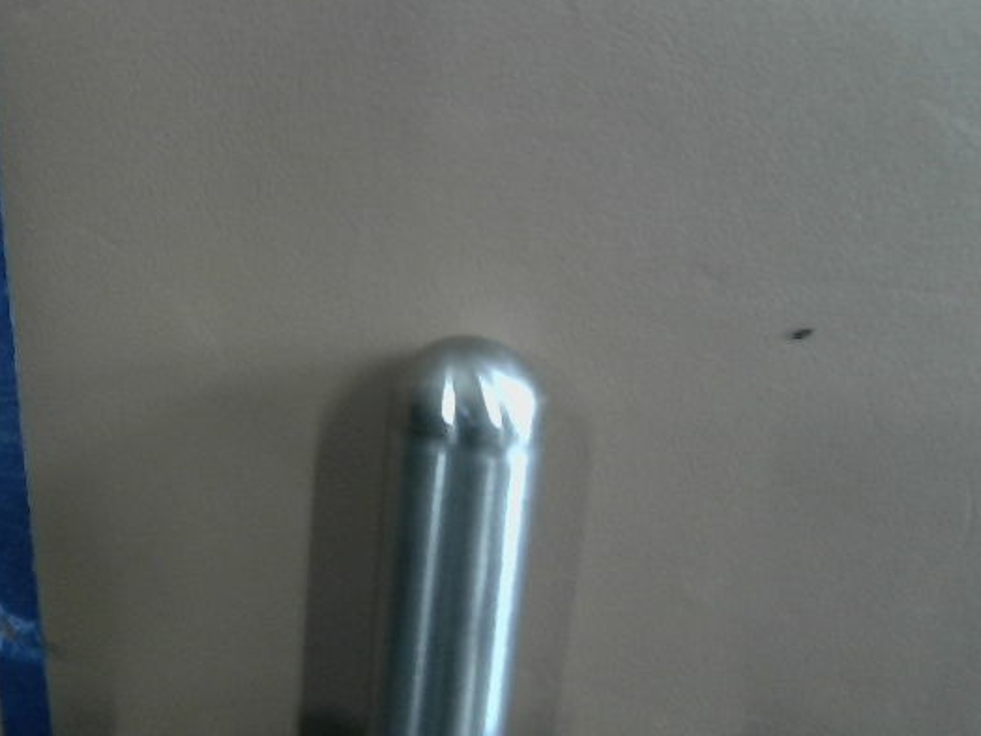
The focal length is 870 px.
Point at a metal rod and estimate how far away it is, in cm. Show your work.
Position in the image: (467, 399)
Endpoints: (395, 534), (524, 542)
Apparent size = sqrt((524 - 395)^2 + (542 - 534)^2) = 129 px
Physical size: about 2.1 cm
Distance = focal length * physical size / apparent size = 870 * 2.1 / 129 = 14.2 cm
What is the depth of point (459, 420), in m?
0.133
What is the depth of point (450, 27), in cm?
13.1
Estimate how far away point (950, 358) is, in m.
0.146
